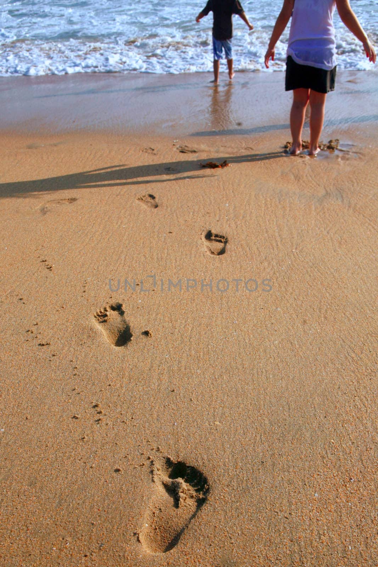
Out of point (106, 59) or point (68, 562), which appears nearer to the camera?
point (68, 562)

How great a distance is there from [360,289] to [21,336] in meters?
1.95

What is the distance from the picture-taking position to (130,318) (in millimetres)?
2455

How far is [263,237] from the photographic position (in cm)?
306

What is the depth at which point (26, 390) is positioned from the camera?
6.75 ft

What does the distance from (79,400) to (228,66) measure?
6649 millimetres

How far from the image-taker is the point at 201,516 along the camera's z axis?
1.60 metres

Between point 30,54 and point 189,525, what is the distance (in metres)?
9.92

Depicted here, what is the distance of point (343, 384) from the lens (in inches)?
80.3

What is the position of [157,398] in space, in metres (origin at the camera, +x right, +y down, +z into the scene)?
(-0.14, 0.53, 2.01)

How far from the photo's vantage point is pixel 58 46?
31.4 feet

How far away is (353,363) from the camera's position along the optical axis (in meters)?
2.14

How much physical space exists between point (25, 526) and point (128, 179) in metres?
2.99

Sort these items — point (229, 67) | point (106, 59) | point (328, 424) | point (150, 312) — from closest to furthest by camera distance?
1. point (328, 424)
2. point (150, 312)
3. point (229, 67)
4. point (106, 59)

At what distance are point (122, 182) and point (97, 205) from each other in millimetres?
481

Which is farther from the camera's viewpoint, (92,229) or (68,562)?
(92,229)

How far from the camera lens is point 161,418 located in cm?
193

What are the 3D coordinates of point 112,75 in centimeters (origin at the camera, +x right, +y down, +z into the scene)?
(-136, -369, 771)

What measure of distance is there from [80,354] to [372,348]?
1.49 meters

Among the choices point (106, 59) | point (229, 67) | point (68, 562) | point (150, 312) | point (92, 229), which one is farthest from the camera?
point (106, 59)

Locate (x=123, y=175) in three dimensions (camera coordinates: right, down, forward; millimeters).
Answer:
(-608, -996, 4016)

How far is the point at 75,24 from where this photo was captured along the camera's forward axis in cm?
1129

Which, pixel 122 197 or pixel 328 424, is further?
pixel 122 197
